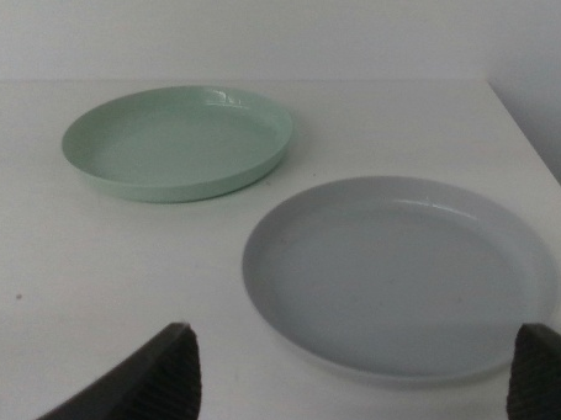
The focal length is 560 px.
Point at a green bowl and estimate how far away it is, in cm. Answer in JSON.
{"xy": [178, 142], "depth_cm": 49.3}
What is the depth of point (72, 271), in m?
0.35
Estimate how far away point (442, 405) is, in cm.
27.0
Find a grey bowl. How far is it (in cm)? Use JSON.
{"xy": [397, 274], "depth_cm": 34.8}
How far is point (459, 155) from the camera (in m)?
0.48
